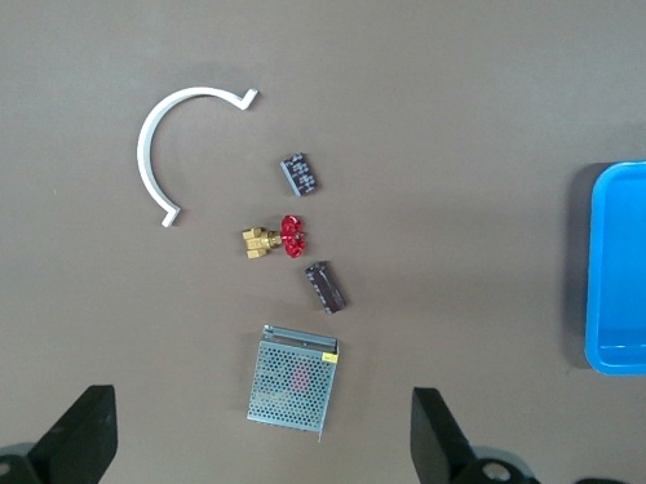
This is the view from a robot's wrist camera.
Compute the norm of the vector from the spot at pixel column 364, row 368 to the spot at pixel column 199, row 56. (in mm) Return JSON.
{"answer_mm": 449}
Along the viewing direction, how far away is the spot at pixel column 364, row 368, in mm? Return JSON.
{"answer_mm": 671}
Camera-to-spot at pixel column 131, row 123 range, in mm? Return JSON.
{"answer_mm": 605}
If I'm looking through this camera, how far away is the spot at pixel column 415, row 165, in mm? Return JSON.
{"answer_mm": 618}
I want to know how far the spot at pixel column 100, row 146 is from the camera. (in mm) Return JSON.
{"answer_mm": 611}
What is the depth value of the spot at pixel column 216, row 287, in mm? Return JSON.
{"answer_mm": 649}
